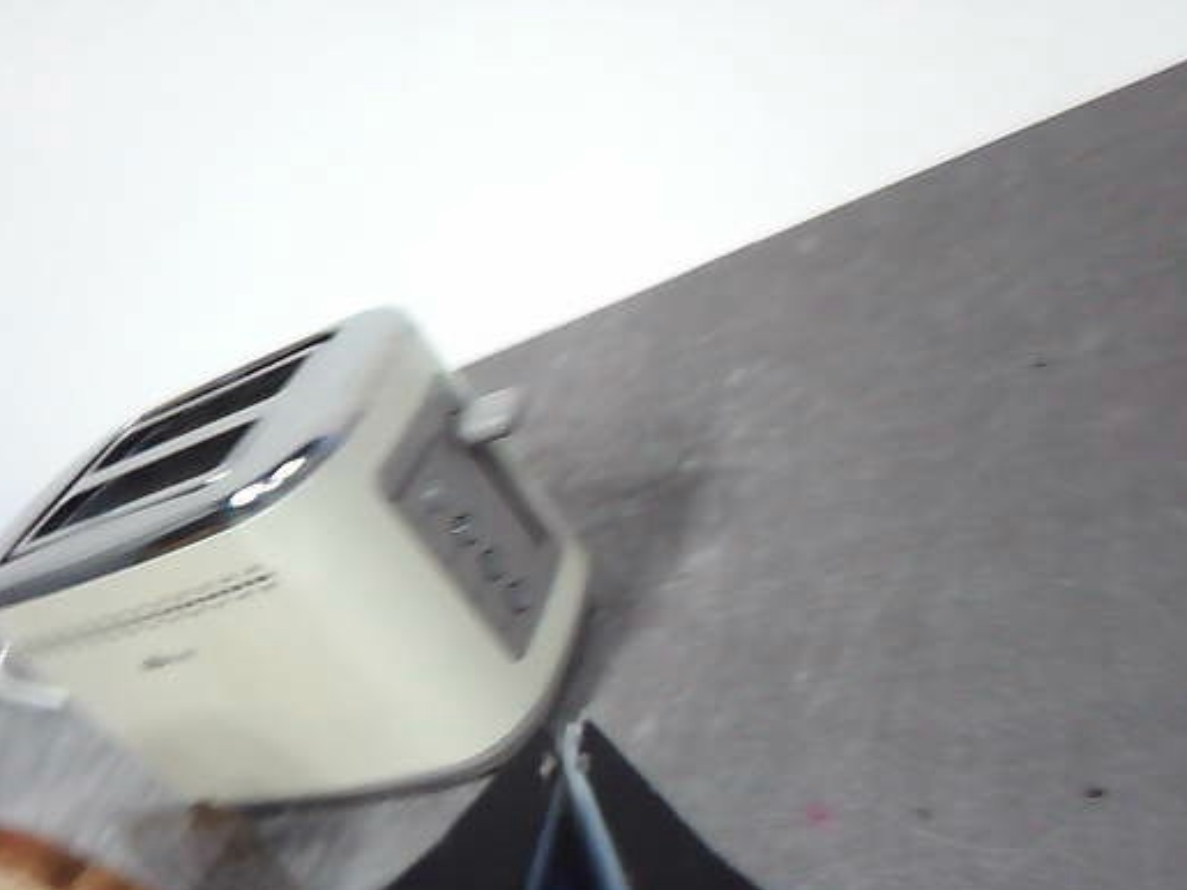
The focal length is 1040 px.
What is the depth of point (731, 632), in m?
0.464
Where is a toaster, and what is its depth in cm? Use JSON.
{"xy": [305, 586], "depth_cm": 39.8}
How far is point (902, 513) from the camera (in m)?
0.463
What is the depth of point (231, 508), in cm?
38.2
